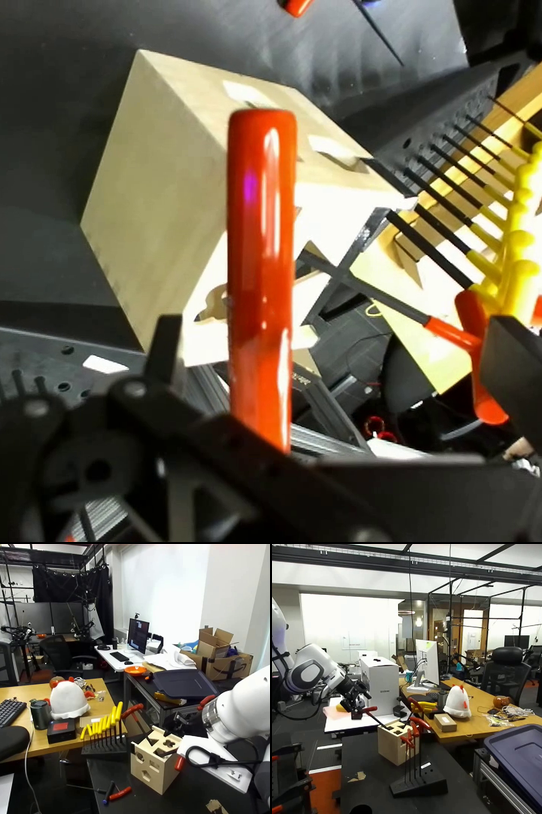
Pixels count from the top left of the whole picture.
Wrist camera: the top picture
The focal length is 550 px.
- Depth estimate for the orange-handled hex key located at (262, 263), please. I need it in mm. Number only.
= 153
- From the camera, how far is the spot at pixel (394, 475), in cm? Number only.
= 9.4
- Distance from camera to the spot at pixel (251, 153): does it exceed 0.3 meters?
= nope
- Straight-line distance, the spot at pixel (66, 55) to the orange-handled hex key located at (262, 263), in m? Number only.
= 0.235
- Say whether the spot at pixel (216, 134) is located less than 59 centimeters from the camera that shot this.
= yep
